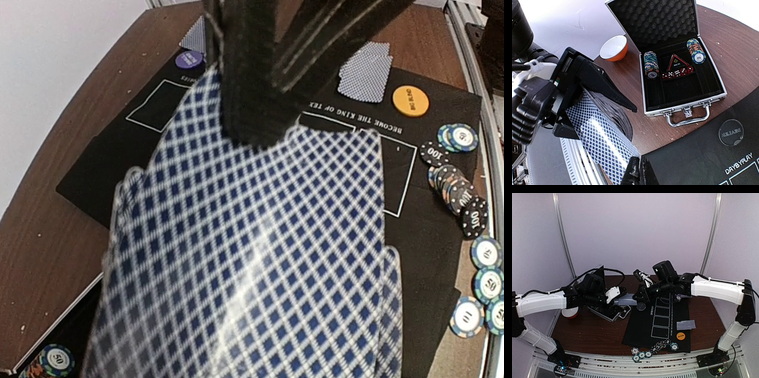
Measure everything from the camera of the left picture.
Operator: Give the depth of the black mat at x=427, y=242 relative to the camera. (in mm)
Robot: 255 mm
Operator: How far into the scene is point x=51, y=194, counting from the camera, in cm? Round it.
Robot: 40 cm
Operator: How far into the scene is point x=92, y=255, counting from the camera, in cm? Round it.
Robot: 33 cm
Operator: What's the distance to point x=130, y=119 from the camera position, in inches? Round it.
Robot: 16 in
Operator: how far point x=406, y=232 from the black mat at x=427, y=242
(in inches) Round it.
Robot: 1 in
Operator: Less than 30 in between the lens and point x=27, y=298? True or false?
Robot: true
